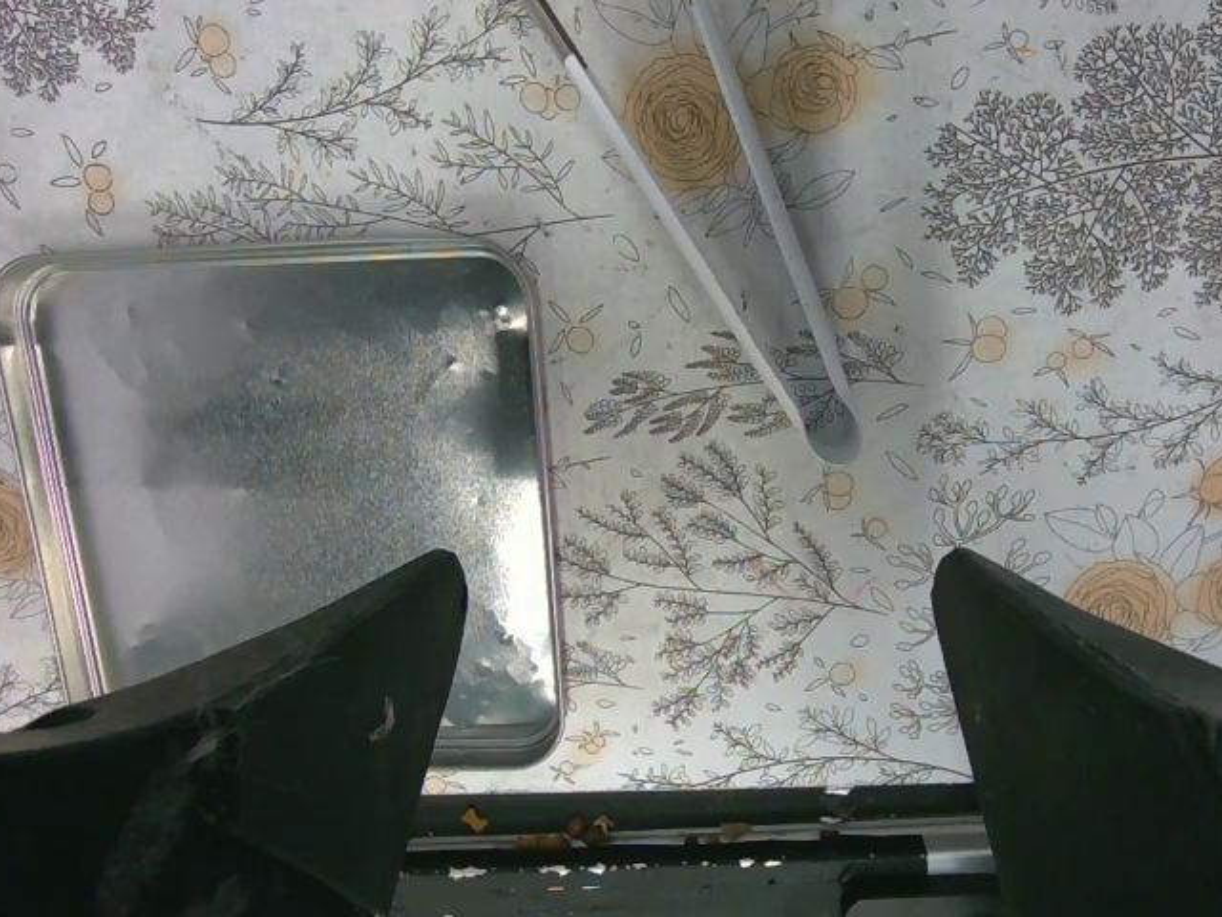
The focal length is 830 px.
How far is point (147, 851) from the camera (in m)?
0.066
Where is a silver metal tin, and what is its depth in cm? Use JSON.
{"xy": [275, 400], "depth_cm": 28.4}
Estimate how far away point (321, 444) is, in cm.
28.7
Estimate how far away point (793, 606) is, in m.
0.291
